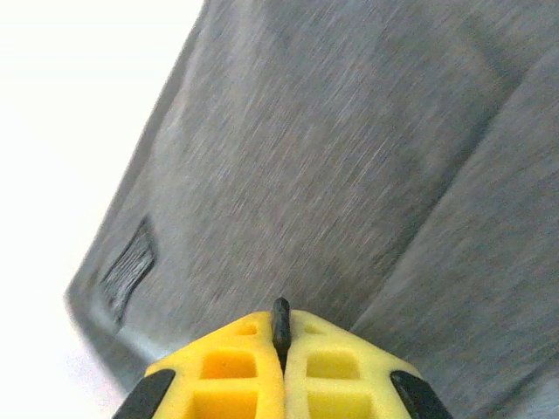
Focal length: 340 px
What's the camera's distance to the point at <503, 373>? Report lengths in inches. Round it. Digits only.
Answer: 5
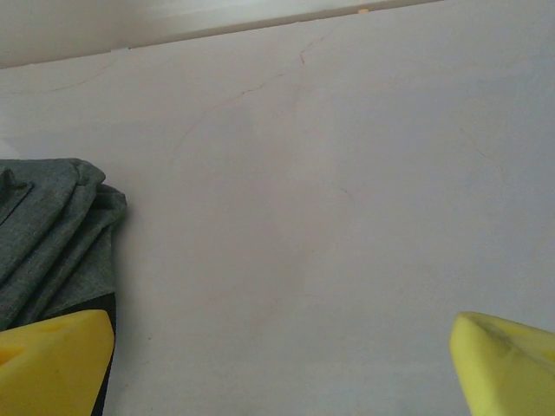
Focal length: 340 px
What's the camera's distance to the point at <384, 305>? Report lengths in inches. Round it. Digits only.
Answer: 6
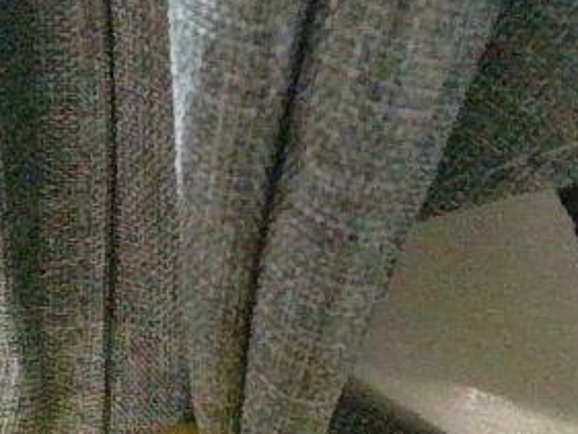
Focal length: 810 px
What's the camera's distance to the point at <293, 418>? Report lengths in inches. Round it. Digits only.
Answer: 3
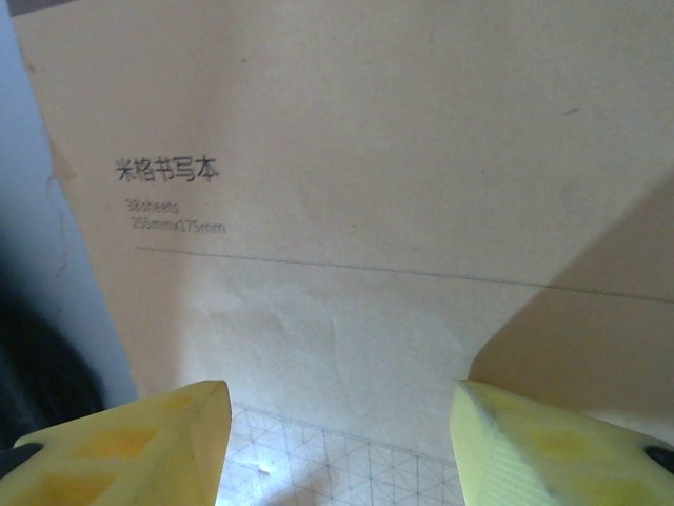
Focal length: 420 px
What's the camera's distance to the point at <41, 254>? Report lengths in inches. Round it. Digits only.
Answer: 6
